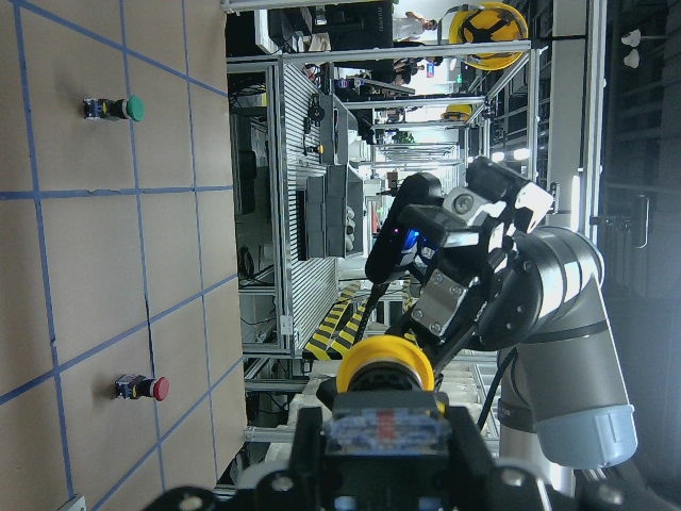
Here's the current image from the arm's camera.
[INFO] closer one (the spot at pixel (281, 121), the spot at pixel (172, 163)): spot at pixel (172, 163)
[INFO] camera-to-spot at pixel (501, 208) distance (mm): 222
[INFO] more distant of the spot at pixel (409, 344) / the spot at pixel (327, 134): spot at pixel (327, 134)
[INFO] the spot at pixel (490, 314) camera depth (mm): 286
